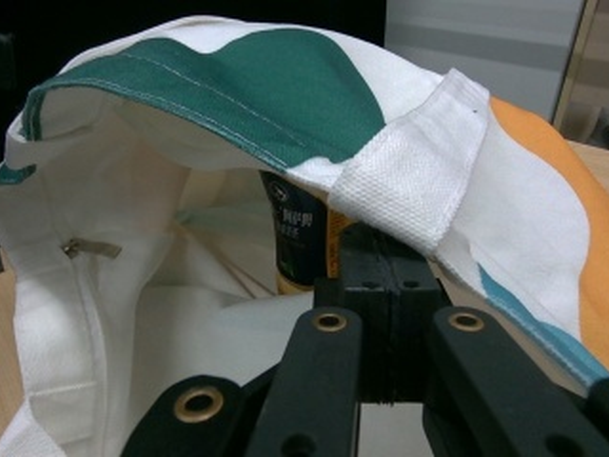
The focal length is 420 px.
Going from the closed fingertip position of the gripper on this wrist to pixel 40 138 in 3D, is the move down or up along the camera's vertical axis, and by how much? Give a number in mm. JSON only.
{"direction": "up", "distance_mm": 42}

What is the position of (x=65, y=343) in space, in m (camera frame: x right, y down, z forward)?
(-0.113, 0.055, 0.204)

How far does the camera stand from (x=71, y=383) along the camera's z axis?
200mm

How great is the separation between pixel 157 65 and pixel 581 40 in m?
1.455

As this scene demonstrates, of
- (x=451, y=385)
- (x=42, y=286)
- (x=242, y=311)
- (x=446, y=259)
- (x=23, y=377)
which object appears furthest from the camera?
(x=242, y=311)

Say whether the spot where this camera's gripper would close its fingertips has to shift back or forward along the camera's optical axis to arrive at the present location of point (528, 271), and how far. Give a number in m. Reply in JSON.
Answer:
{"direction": "forward", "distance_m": 0.029}

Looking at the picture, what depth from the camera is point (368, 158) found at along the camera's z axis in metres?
0.094

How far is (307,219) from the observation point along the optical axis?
0.234 metres

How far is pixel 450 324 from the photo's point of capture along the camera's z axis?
69 mm

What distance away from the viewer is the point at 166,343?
0.811 feet

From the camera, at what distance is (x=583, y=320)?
0.478 feet

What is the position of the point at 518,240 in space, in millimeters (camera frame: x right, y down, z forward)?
(84, 5, 155)

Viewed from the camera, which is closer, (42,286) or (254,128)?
(254,128)

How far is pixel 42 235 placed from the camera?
0.221 meters

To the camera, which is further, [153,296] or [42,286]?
[153,296]

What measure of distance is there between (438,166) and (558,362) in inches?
2.14

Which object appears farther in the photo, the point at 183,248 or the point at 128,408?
the point at 183,248

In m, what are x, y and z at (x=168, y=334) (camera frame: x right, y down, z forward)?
(-0.080, 0.063, 0.252)

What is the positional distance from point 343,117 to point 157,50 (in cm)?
7.2

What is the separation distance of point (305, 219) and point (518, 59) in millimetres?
1392

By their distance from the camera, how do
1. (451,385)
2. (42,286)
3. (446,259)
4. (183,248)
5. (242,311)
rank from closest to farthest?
(451,385), (446,259), (42,286), (242,311), (183,248)

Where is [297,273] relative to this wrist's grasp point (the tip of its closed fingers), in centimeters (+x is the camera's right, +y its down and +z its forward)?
(-2.1, 2.1, 14.5)

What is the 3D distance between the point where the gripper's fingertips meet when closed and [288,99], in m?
0.073

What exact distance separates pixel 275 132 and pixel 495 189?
0.102 m

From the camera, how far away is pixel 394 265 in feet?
0.291

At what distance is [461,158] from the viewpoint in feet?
0.400

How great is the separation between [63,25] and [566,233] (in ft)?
3.037
